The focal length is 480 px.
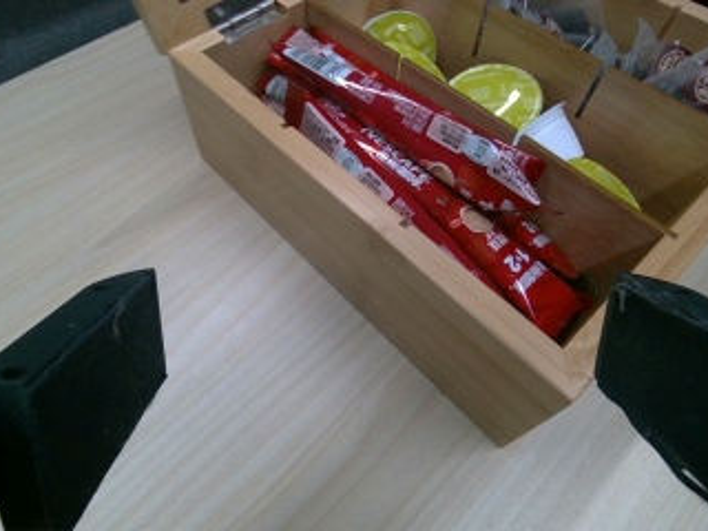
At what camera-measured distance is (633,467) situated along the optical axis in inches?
8.22

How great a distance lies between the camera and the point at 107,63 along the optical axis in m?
0.341

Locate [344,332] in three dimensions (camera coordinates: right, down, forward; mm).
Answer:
(-5, 33, 237)

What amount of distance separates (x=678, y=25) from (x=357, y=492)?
0.287m

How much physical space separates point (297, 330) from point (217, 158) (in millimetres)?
110

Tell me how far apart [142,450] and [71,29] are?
1.626m

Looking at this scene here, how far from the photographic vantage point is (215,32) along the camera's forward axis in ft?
0.788

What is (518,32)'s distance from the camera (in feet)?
0.839

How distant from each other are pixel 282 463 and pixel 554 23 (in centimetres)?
27.1

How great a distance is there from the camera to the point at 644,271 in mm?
172

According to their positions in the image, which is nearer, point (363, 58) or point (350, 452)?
point (350, 452)

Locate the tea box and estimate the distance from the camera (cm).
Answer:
(399, 299), 19.9 cm

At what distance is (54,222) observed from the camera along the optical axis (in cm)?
26.8

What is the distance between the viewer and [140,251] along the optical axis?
25.9 cm

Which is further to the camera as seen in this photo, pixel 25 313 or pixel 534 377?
pixel 25 313

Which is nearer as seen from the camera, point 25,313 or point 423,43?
point 25,313

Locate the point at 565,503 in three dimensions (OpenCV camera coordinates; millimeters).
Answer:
(87, 99, 201)

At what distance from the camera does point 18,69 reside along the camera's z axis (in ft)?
4.286
